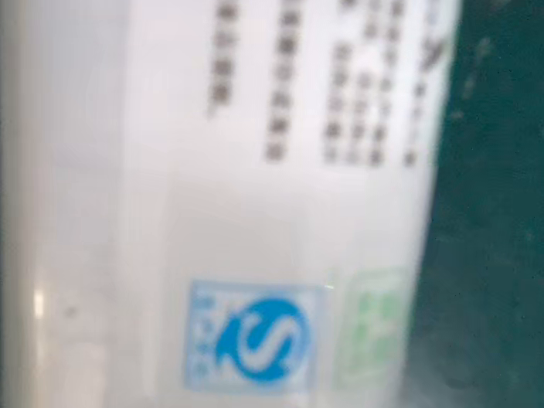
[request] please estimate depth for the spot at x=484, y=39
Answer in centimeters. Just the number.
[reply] 8.9
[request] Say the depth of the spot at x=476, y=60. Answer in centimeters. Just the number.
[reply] 9.0
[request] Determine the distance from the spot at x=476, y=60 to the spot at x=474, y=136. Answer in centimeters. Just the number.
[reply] 1.1
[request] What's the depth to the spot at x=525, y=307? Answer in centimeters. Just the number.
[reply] 9.8
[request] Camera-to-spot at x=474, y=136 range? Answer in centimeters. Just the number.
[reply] 9.1
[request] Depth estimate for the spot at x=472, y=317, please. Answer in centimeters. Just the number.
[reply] 9.7
